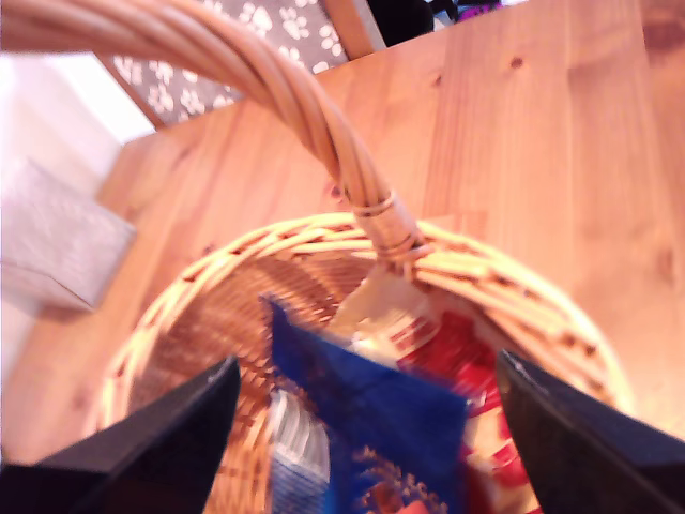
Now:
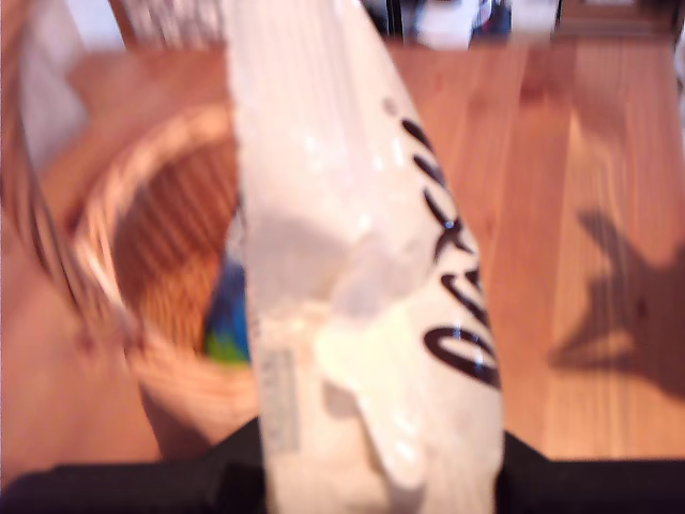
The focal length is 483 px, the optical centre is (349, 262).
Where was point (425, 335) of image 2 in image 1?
moved
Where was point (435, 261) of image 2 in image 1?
moved
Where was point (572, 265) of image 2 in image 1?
out of view
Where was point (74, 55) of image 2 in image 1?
[111, 155]
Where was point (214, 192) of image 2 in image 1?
[250, 334]
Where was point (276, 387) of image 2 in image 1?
moved
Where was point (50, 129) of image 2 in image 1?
[95, 256]
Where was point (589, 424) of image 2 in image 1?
out of view
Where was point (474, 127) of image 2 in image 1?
[587, 108]
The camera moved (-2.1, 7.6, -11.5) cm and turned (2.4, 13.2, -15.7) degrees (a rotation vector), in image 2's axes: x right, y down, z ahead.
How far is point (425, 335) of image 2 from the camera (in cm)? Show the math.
Same point in image 1: it moved, so can't triangulate
Depth by eye: about 6.6 cm
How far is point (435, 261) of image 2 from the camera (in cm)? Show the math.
Same point in image 1: it moved, so can't triangulate
Depth by eye: about 7.0 cm
